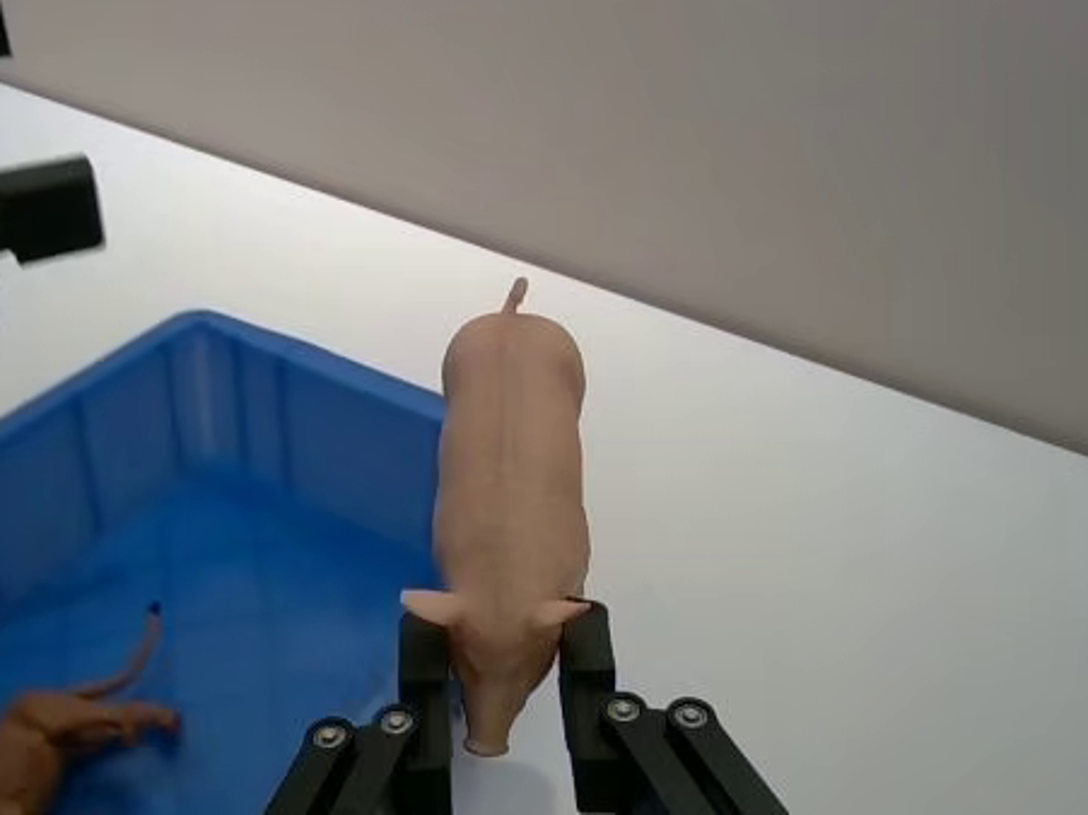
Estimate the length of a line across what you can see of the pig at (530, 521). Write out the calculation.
True span ≈ 2.8 cm
Edges: (437, 505), (586, 532)
Apparent span = sqrt((586 - 437)^2 + (532 - 505)^2) = 151 px
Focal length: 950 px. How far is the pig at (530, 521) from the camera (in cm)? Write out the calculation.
Depth = focal length * true span / apparent span = 950 * 2.8 / 151 = 17.6 cm
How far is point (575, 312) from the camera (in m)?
0.56
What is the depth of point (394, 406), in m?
0.36
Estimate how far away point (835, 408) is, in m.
0.51
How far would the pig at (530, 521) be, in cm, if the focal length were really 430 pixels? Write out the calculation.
Depth = focal length * true span / apparent span = 430 * 2.8 / 151 = 8.0 cm
